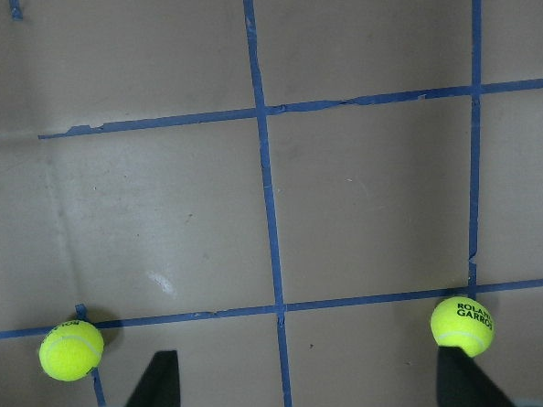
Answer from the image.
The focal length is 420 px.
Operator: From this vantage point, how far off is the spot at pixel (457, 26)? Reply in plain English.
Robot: It's roughly 17.5 inches from the lens.
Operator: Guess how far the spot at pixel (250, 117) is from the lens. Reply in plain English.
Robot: About 18.4 inches.
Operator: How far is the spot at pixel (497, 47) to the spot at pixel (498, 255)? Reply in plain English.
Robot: About 9.5 inches.
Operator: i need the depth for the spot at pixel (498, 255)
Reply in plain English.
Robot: About 19.9 inches from the camera.
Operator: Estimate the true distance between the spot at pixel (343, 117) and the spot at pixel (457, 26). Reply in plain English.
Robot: Approximately 6.0 inches.
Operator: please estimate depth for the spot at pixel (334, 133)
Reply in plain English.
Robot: Approximately 18.6 inches.
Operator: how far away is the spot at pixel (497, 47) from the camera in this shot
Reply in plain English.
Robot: Roughly 17.6 inches.
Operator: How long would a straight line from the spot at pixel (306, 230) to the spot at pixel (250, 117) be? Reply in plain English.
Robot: It comes to 5.8 inches.
